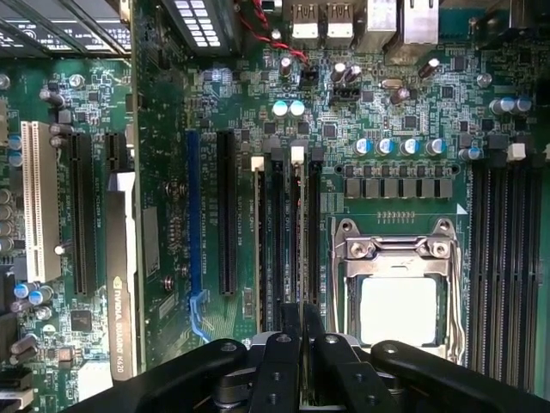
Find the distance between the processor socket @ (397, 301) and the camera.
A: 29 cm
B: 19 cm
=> B
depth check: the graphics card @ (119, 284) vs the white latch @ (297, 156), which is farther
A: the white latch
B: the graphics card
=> A
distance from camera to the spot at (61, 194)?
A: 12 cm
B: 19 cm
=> B
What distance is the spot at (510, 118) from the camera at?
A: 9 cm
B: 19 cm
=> B
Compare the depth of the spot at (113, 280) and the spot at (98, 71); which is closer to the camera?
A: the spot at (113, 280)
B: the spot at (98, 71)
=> A
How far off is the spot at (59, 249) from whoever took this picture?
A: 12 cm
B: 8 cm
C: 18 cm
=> C
